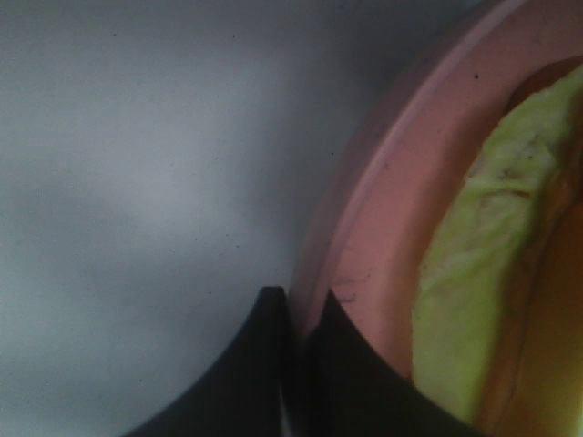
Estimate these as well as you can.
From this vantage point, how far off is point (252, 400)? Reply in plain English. Close to 6.9 cm.
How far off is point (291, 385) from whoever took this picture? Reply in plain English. Approximately 9.7 cm.
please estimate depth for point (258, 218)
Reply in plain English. It's roughly 22.7 cm from the lens.
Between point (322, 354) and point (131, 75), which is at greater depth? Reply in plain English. Point (131, 75), by depth.
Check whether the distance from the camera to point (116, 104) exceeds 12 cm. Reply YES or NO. YES.
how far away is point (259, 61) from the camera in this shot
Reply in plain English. Depth: 21.0 cm.
